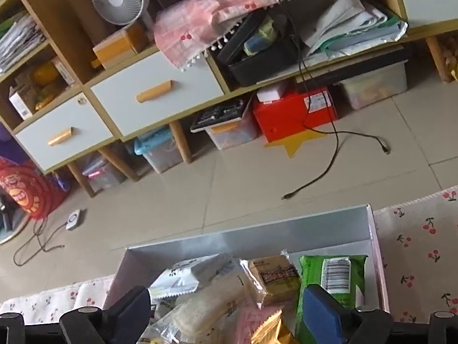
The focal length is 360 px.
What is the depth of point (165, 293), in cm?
28.7
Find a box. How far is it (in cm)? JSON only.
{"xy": [297, 112], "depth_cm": 98.1}
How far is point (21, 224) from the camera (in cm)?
146.7
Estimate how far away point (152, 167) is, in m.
1.262
